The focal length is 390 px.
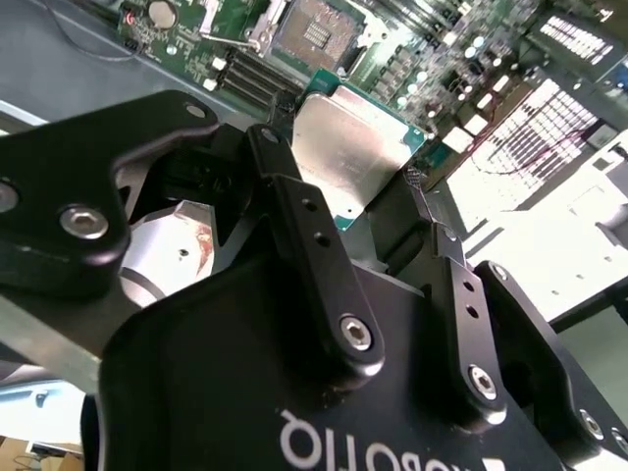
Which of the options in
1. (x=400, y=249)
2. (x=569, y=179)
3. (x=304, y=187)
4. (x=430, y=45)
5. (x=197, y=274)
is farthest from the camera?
(x=197, y=274)

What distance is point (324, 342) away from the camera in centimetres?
6.5

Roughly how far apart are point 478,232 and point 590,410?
195 millimetres

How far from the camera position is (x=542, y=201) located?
23.7 cm

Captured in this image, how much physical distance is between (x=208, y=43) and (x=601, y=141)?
0.954ft

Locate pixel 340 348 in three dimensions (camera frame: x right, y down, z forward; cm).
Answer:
(0.5, 1.9, 6.4)

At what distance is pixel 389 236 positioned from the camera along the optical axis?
0.468 feet

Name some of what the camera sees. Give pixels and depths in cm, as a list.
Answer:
- cpu [353, 147]: 14.7 cm

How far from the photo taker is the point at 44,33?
0.308 metres

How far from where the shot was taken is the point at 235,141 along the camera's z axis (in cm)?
11.8

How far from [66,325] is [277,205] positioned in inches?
1.87

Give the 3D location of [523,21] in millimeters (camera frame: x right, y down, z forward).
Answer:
(168, -169, 305)

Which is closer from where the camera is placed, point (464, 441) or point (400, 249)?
point (464, 441)

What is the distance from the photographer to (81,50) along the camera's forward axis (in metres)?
0.316

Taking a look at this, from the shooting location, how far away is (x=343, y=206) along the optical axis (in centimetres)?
15.9

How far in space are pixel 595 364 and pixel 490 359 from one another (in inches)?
74.95

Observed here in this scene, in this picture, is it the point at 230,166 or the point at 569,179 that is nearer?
the point at 230,166

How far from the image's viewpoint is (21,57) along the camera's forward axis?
1.023 feet
